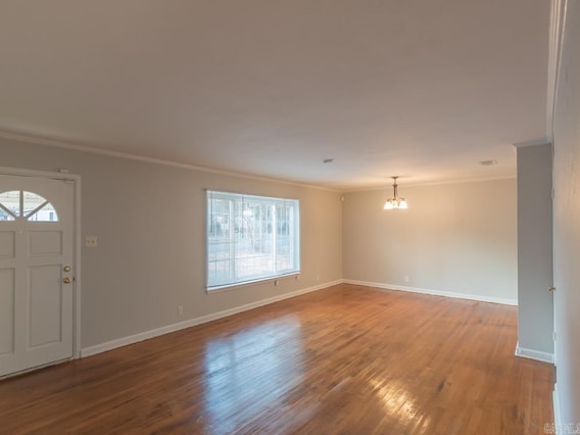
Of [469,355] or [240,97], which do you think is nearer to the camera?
[240,97]

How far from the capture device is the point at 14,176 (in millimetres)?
3308

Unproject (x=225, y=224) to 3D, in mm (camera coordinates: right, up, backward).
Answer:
(-1090, -112, -5537)

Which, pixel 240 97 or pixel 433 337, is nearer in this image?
pixel 240 97

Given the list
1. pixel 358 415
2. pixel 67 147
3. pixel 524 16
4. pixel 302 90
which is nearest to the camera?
pixel 524 16

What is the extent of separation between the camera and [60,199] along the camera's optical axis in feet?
11.9

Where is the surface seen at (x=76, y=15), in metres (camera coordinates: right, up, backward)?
(-0.94, 0.88, -1.42)

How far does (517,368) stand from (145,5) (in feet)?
14.7

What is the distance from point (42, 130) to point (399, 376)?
4249 millimetres

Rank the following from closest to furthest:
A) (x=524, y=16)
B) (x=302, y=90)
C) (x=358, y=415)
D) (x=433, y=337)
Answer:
1. (x=524, y=16)
2. (x=302, y=90)
3. (x=358, y=415)
4. (x=433, y=337)

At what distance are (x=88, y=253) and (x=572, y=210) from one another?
4.34 meters

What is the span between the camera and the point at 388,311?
229 inches

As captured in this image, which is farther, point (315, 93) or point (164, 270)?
point (164, 270)

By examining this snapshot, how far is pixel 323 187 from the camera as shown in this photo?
7.79 meters

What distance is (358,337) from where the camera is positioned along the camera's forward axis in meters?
4.51

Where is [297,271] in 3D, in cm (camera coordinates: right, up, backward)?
(15, -114, -709)

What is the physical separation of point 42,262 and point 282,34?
354cm

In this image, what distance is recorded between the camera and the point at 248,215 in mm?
5987

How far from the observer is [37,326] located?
3.47 m

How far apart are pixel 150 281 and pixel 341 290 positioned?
175 inches

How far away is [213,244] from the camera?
17.5 feet

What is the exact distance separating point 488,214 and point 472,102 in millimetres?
4719

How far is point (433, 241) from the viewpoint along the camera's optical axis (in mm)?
7202
